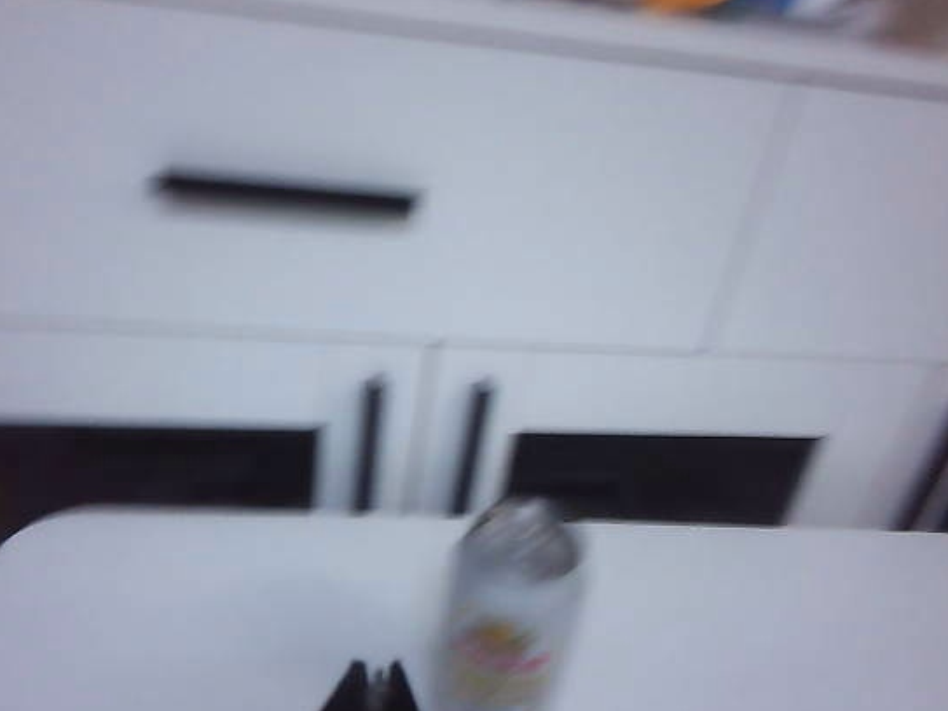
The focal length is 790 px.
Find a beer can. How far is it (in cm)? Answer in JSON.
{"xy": [514, 624], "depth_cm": 35.2}
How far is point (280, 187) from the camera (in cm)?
45.9
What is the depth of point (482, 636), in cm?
36.0
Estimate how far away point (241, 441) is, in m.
0.557
